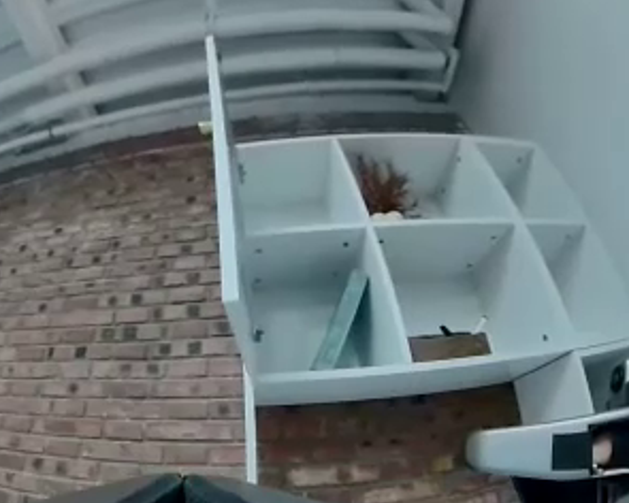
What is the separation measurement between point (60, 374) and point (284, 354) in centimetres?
66.8

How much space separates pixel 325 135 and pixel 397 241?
2.741 feet

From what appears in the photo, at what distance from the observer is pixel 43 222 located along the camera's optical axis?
1.018 meters

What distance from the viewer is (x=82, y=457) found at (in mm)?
575

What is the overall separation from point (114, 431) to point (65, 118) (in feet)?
4.757

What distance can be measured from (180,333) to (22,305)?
61.7cm

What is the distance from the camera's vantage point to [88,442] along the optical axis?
603mm

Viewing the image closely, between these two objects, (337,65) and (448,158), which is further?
(337,65)

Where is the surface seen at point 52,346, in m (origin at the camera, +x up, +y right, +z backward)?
(-0.276, -0.784, -0.732)

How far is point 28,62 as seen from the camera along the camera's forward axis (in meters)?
1.187

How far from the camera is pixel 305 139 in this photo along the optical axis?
0.911 metres

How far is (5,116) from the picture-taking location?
108.8cm

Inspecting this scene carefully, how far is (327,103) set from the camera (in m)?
1.596

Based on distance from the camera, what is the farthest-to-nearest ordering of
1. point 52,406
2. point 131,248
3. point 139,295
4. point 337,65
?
point 337,65 > point 131,248 > point 139,295 > point 52,406

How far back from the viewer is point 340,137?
3.069ft

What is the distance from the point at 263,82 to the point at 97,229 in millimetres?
953

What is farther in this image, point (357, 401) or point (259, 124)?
point (259, 124)

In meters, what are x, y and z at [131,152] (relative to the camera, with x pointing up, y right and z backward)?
(0.495, -0.795, -1.322)

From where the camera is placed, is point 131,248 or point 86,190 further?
point 86,190

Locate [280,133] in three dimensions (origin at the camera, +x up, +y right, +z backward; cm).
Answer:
(52.6, -12.9, -146.1)

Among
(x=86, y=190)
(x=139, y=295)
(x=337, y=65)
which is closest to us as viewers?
(x=139, y=295)

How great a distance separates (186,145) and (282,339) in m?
1.009

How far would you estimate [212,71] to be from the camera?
0.534 m
